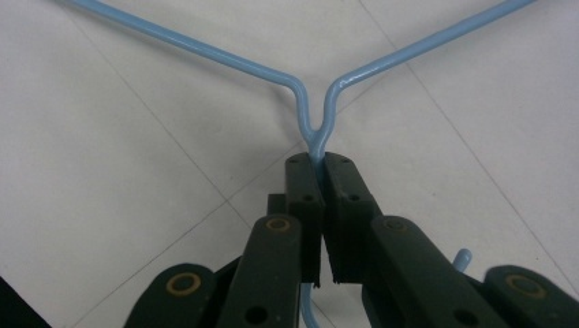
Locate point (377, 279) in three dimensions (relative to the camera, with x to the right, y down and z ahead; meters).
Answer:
(0.020, 0.026, 0.067)

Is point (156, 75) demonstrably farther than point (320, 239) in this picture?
Yes

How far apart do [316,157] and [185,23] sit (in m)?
0.076

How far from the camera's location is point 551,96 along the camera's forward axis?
4.52 inches

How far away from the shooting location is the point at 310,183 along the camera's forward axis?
81 millimetres

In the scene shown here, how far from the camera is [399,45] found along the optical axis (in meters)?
0.114

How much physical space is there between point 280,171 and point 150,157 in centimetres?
5.6

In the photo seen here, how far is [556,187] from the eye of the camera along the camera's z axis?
0.396 feet

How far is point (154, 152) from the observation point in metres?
0.126

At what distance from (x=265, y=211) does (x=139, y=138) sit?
0.061m

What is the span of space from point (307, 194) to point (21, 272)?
0.150 m

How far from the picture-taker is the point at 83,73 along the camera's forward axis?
12.1 cm

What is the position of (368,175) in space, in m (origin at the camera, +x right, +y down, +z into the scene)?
(0.033, 0.005, 0.123)

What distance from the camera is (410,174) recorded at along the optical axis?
0.401ft

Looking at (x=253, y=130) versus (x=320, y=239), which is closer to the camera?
(x=320, y=239)

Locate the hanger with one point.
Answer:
[316, 133]

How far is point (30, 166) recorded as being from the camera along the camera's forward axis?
12.9 centimetres

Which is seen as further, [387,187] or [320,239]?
[387,187]
